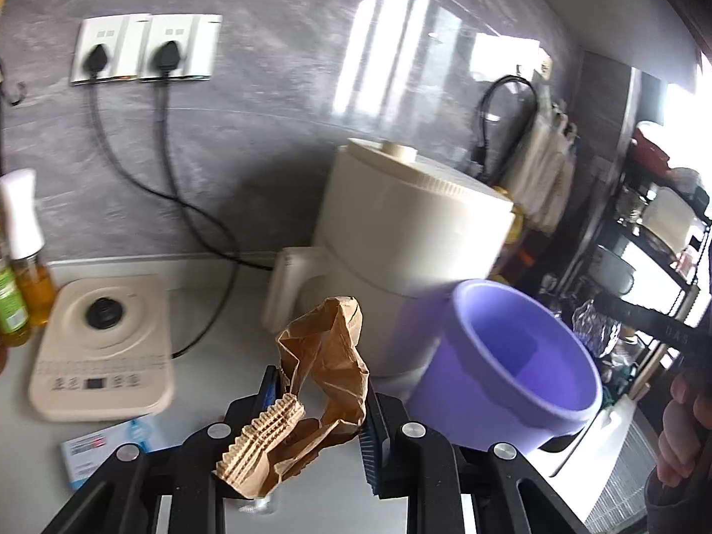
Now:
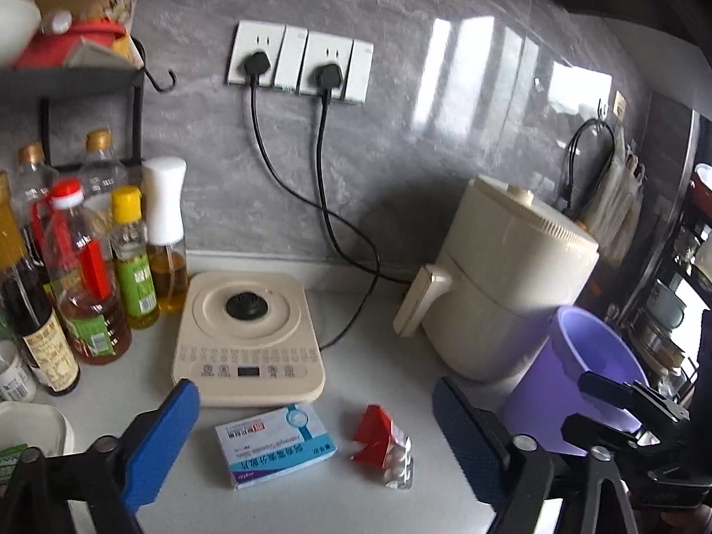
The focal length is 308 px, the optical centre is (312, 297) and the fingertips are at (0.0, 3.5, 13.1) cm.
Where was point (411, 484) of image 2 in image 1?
[276, 508]
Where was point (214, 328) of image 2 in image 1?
[71, 339]
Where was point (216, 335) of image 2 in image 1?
[71, 347]
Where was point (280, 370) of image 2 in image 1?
[125, 380]
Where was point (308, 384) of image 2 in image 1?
[151, 394]
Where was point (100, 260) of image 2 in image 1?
out of view
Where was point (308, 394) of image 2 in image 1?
[152, 405]
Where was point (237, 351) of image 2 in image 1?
[87, 362]
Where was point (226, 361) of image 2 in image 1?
[77, 373]
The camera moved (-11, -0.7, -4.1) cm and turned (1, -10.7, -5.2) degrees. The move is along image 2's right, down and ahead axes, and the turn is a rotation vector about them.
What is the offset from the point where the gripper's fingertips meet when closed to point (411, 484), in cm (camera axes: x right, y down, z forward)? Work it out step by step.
Same point in image 1: (276, 508)
Lens distortion: too large to triangulate
Estimated depth ≈ 26.1 cm
Right of the camera ≈ 10.1 cm
Down from the camera ≈ 19.3 cm
From the fingertips = (right, down, depth) − fingertips = (10.1, 19.3, 26.1) − (0.0, 3.5, 13.1) = (10.1, 15.8, 13.0) cm
Would closing now pinch that exact spot? no
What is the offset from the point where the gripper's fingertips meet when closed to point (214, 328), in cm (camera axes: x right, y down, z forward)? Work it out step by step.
Same point in image 1: (71, 339)
Lens distortion: too large to triangulate
Estimated depth ≈ 36.5 cm
Right of the camera ≈ -12.1 cm
Down from the camera ≈ 3.9 cm
From the fingertips = (right, down, depth) − fingertips = (-12.1, 3.9, 36.5) − (0.0, 3.5, 13.1) = (-12.1, 0.4, 23.4) cm
Would closing now pinch that exact spot? no
